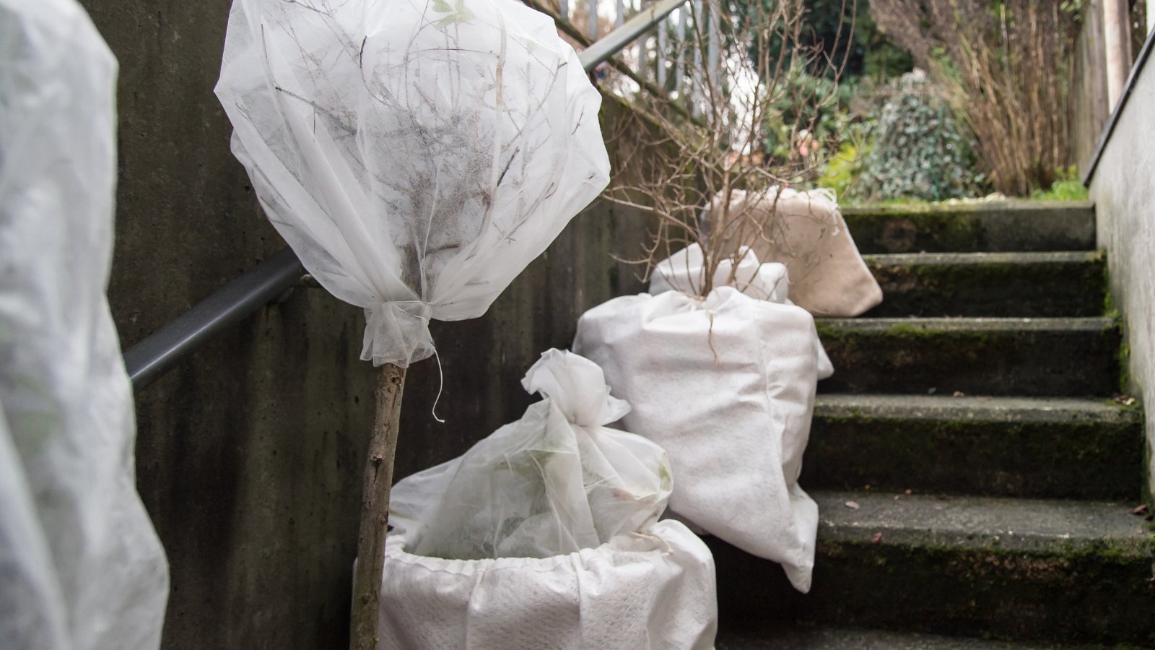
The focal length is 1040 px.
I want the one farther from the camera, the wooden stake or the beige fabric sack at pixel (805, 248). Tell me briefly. The farther one is the beige fabric sack.
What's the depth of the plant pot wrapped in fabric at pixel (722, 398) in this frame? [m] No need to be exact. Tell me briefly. Around 2.1 metres.
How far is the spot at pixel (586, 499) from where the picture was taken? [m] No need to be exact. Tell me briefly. Roughly 1.8 metres.
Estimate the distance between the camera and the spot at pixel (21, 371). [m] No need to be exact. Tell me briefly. It's about 0.9 metres away.
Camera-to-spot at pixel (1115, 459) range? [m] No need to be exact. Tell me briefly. Looks like 2.3 metres.
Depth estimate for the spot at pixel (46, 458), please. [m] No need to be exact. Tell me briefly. Close to 0.9 metres.
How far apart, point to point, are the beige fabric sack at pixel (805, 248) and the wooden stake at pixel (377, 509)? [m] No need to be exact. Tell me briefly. About 1.8 metres apart.
